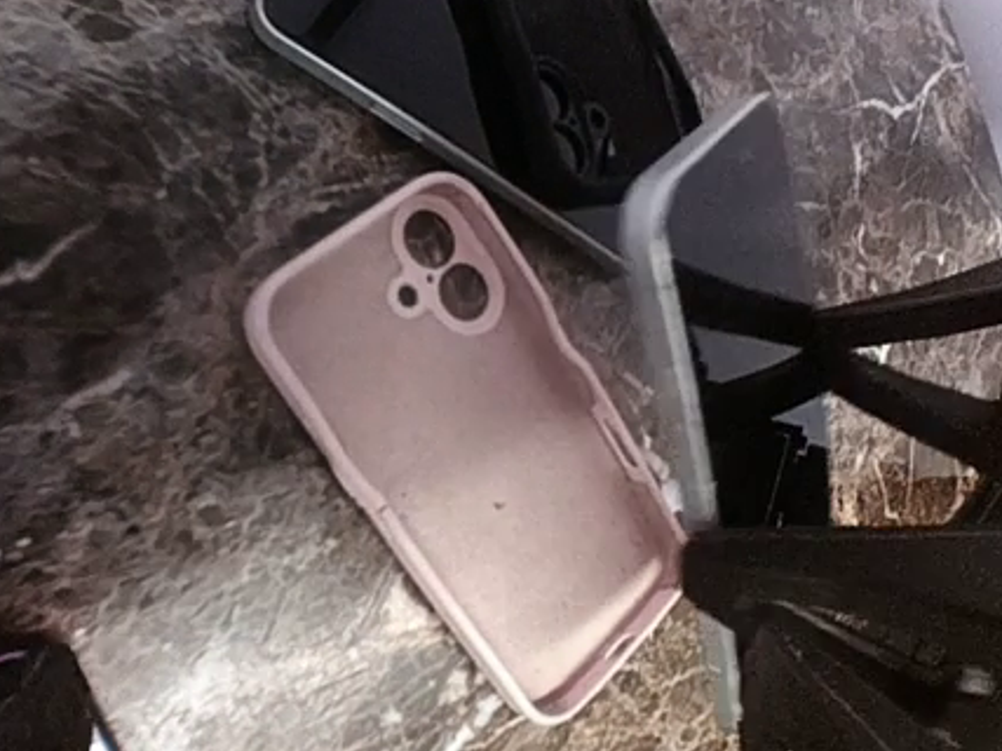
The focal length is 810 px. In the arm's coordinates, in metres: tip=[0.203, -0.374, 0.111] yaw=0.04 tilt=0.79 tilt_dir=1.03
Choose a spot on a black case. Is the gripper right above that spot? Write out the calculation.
Black case: at (547, 12)
Spot straight below the gripper: (210, 583)
Gap right in the image ≈ 0.098 m
Gap up in the image ≈ 0.165 m
Image right, in the arm's axes = (cos(yaw), sin(yaw)) = (cos(0.04), sin(0.04)) = (0.999, 0.040)
Image up, in the arm's axes = (-sin(yaw), cos(yaw)) = (-0.040, 0.999)
Move = gap right * image right + gap up * image up = 0.098 * (0.999, 0.040) + 0.165 * (-0.040, 0.999) = (0.091, 0.169) m
Target = tip + move = (0.203, -0.374) + (0.091, 0.169) = (0.294, -0.205) m
Length of the move = sqrt(0.091^2 + 0.169^2) = 0.192 m
Lined up (within 0.02 m)? 0.192 >= 0.02, so no
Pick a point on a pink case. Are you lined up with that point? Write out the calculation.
Pink case: at (465, 435)
Spot straight below the gripper: (210, 583)
Gap right in the image ≈ 0.070 m
Gap up in the image ≈ 0.035 m
Image right, in the arm's axes = (cos(yaw), sin(yaw)) = (cos(0.04), sin(0.04)) = (0.999, 0.040)
Image up, in the arm's axes = (-sin(yaw), cos(yaw)) = (-0.040, 0.999)
Move = gap right * image right + gap up * image up = 0.070 * (0.999, 0.040) + 0.035 * (-0.040, 0.999) = (0.069, 0.038) m
Target = tip + move = (0.203, -0.374) + (0.069, 0.038) = (0.272, -0.336) m
Length of the move = sqrt(0.069^2 + 0.038^2) = 0.079 m
Lined up (within 0.02 m)? 0.079 >= 0.02, so no
